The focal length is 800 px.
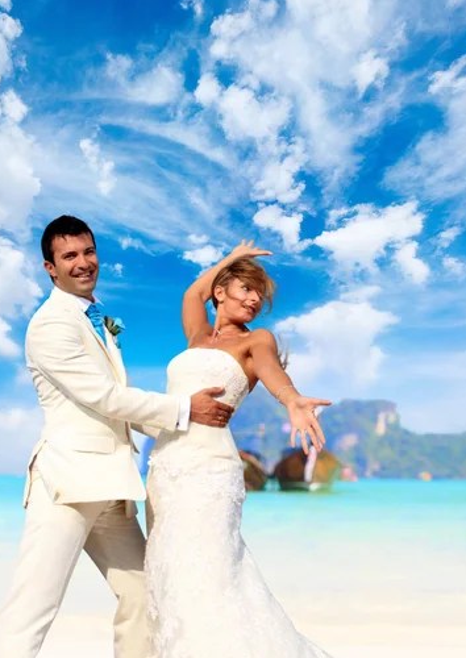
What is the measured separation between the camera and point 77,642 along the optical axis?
22.4 ft

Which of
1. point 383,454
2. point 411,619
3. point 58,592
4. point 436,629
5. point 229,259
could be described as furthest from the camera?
point 383,454

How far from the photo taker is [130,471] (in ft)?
11.5

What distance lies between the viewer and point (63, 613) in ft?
30.3

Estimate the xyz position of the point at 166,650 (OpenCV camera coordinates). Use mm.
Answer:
(-272, 1318, 3291)

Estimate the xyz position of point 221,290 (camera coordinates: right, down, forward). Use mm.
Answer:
(-55, -190, 3937)

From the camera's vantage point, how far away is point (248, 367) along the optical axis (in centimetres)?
373

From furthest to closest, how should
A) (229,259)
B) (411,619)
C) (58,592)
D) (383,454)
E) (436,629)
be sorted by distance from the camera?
1. (383,454)
2. (411,619)
3. (436,629)
4. (229,259)
5. (58,592)

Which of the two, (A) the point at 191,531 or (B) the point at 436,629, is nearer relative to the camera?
(A) the point at 191,531

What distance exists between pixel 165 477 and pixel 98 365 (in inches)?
22.5

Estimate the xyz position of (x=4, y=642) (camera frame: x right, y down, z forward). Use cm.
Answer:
(-93, 127, 326)

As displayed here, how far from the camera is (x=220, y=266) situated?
4023 millimetres

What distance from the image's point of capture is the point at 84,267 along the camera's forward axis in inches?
144

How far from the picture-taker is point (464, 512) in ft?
82.9

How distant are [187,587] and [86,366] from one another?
1.01 meters

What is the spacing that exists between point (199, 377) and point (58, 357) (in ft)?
2.07

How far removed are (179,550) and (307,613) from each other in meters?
7.04

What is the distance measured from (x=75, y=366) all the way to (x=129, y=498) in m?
0.60

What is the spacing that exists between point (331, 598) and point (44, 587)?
8635mm

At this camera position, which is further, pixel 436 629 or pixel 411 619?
pixel 411 619

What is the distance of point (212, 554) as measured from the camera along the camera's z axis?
3355mm

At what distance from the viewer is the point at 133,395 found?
343 cm

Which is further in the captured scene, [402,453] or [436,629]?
[402,453]
